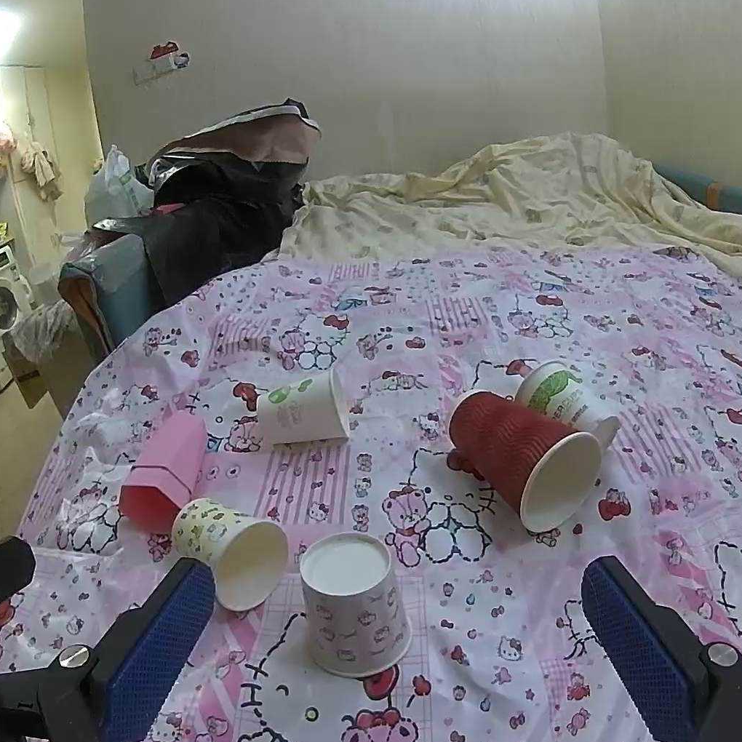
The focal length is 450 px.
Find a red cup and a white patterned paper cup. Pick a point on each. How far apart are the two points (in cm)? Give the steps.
Red cup: at (538, 463), depth ≈ 29.9 cm
White patterned paper cup: at (356, 617), depth ≈ 23.1 cm
Gap in the image plane ≈ 14.4 cm
Depth gap = 29.9 - 23.1 = 6.8 cm
Distance = sqrt(gap in the image plane^2 + depth gap^2) = sqrt(14.4^2 + 6.8^2) = 15.9 cm
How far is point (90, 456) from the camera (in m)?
0.443
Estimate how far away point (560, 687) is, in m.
0.229
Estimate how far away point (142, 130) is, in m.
1.259
